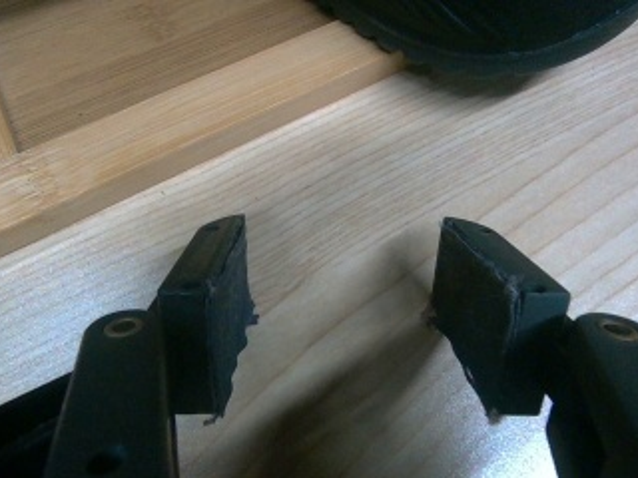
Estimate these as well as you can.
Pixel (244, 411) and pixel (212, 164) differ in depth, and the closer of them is pixel (244, 411).
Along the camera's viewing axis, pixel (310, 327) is 106 millimetres out.
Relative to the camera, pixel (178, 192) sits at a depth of 119 millimetres.
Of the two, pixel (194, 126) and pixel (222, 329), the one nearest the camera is pixel (222, 329).
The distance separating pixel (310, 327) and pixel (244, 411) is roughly 24 millimetres.
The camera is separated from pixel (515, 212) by 121 millimetres.
